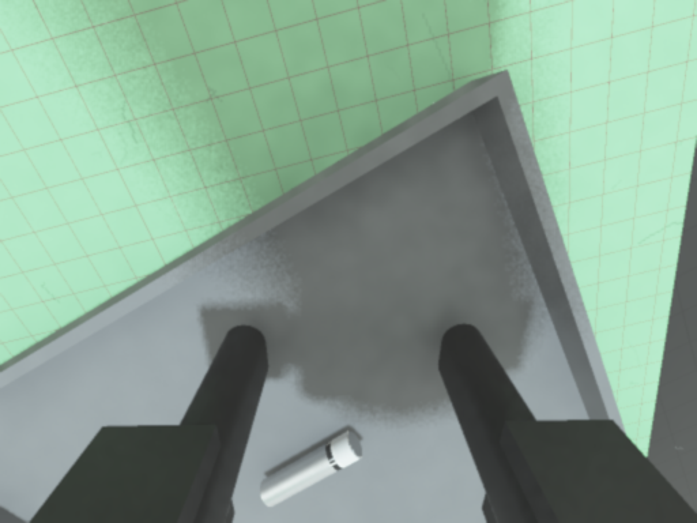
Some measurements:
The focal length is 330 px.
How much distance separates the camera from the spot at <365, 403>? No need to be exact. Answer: ~129 mm
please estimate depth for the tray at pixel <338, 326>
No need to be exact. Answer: ~115 mm
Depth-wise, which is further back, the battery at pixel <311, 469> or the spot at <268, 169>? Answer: the battery at pixel <311, 469>
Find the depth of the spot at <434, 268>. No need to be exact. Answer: ~109 mm
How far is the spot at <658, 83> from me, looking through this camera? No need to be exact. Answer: ~94 mm
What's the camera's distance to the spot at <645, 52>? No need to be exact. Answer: ~91 mm
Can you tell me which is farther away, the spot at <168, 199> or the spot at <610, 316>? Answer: the spot at <610, 316>
